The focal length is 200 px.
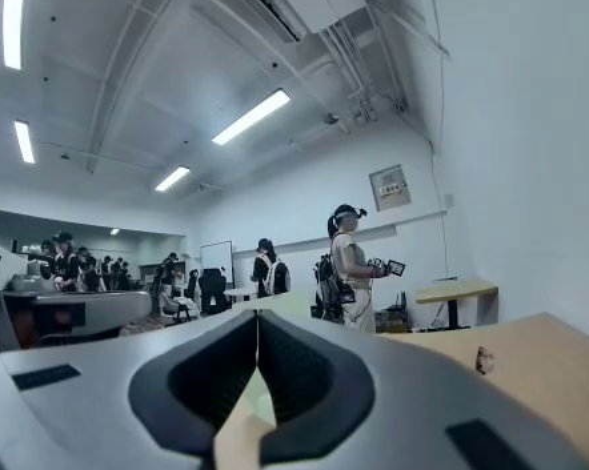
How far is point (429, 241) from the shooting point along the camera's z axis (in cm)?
244.0

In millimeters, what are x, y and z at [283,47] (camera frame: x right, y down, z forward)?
(-36, -2146, 1742)

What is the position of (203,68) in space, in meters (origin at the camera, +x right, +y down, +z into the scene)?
(-1.070, -2.082, 1.822)

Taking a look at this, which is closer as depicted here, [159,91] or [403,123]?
[159,91]

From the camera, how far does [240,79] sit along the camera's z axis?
2123 mm

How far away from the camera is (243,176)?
4210mm

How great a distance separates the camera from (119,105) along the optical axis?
1.831 m

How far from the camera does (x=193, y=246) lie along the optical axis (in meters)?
5.140

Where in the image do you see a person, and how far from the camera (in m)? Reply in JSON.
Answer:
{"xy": [348, 262], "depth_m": 1.563}

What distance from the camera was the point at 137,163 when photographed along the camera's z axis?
345.2 cm

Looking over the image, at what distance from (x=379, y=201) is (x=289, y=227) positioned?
1525mm

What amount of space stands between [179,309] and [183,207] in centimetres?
342.2

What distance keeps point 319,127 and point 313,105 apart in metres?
0.338

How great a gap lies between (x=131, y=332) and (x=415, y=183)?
5.148 m

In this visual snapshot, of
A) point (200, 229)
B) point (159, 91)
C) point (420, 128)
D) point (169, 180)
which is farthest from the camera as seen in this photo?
point (200, 229)

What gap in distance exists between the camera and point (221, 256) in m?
4.387

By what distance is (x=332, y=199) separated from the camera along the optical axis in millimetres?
3158

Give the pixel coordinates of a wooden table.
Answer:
(553, 365)

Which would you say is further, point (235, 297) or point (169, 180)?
point (235, 297)
